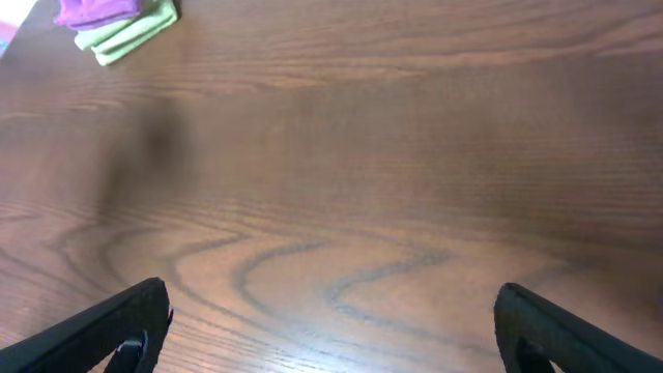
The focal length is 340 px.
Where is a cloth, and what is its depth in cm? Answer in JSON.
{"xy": [86, 15], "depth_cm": 50.4}
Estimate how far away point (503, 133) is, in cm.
28.7
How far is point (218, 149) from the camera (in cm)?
40.2
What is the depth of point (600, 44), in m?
0.285
